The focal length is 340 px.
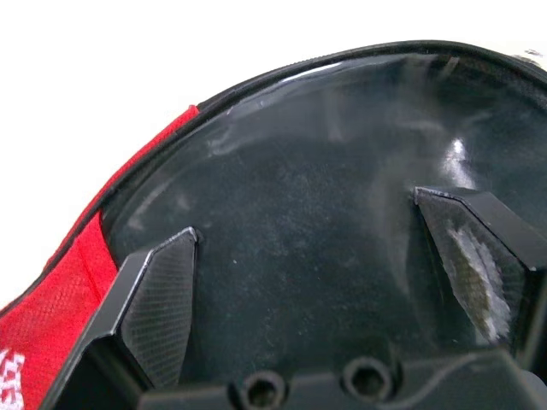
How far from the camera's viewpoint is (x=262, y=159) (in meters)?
0.115

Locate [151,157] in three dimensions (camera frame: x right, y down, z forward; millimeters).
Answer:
(-41, -16, 117)

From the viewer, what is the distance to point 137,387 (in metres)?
0.065

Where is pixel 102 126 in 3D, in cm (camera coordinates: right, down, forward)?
(-6.5, -3.1, 13.1)

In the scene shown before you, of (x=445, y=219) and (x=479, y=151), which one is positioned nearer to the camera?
(x=445, y=219)

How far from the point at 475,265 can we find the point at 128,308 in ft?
0.240

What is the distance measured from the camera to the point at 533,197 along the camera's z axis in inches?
3.99

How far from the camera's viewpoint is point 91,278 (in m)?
0.102

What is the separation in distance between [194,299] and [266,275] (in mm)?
24

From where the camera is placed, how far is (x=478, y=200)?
2.97 inches

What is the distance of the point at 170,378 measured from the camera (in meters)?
0.074

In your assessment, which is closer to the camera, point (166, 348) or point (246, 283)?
point (166, 348)

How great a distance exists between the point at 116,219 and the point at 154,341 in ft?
0.174

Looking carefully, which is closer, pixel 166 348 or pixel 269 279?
pixel 166 348

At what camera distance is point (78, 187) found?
124 mm

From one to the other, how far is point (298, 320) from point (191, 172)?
0.060 m

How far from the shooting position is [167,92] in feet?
0.441
